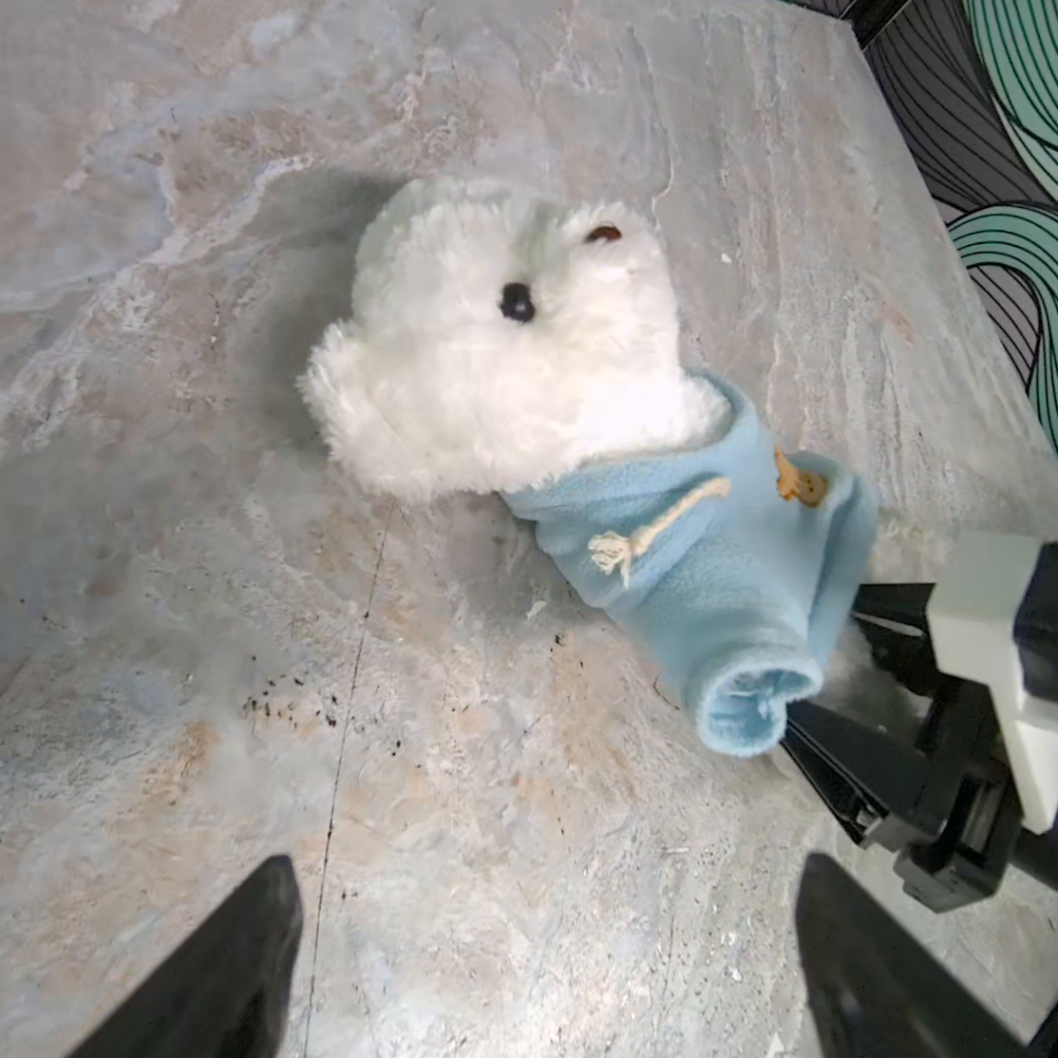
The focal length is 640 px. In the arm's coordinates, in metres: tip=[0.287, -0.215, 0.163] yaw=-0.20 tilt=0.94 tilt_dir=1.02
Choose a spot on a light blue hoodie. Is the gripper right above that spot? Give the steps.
Light blue hoodie: at (696, 560)
Going straight down, the gripper lands at: (351, 835)
Error right in the image ≈ 0.095 m
Error up in the image ≈ 0.083 m
Image right, in the arm's axes = (cos(yaw), sin(yaw)) = (cos(-0.20), sin(-0.20)) = (0.980, -0.199)
Image up, in the arm's axes = (-sin(yaw), cos(yaw)) = (0.199, 0.980)
Move = error right × image right + error up × image up = 0.095 × (0.980, -0.199) + 0.083 × (0.199, 0.980) = (0.110, 0.062) m
New position = tip + move = (0.287, -0.215) + (0.110, 0.062) = (0.397, -0.153) m
Length of the move = √(0.110² + 0.062²) = 0.126 m
Lined up (within 0.02 m)? 0.126 ≥ 0.02, so no
